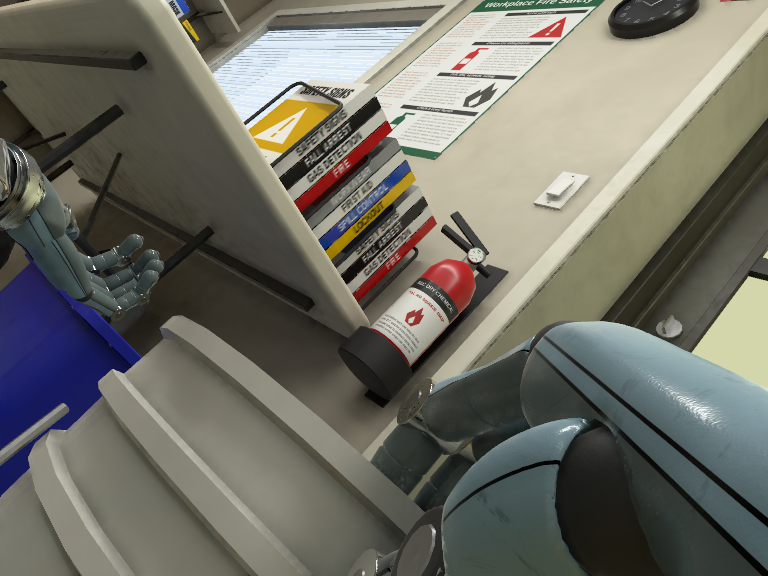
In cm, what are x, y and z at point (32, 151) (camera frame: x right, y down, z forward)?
(-175.9, -68.3, 329.4)

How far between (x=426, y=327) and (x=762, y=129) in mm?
1077

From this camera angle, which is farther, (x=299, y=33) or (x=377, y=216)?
(x=299, y=33)

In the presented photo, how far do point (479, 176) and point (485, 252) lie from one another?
384 mm

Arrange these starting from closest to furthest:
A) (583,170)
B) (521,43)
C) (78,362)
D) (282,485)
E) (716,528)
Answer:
(716,528) → (282,485) → (78,362) → (583,170) → (521,43)

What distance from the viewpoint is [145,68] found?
1.042m

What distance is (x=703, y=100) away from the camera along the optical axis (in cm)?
144.8

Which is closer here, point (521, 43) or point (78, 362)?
point (78, 362)

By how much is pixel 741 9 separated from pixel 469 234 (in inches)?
39.89

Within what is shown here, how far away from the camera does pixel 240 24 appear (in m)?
3.765

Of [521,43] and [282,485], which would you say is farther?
[521,43]

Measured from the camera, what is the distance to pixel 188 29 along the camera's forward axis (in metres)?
3.310

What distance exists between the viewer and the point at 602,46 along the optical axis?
6.011 feet

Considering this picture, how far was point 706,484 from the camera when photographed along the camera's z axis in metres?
0.077

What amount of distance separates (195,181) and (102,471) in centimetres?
117.3

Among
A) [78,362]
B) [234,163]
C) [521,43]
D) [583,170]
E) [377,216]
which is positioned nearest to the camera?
[78,362]

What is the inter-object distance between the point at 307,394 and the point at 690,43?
1.286 m

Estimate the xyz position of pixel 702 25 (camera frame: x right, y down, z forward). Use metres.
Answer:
(0.819, -0.675, 1.692)

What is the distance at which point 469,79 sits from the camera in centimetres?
202.7

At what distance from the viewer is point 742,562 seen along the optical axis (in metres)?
0.065

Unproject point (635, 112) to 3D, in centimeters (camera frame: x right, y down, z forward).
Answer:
(59.0, -41.2, 154.4)

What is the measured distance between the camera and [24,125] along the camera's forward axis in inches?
127.62

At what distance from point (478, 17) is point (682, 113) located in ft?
3.691
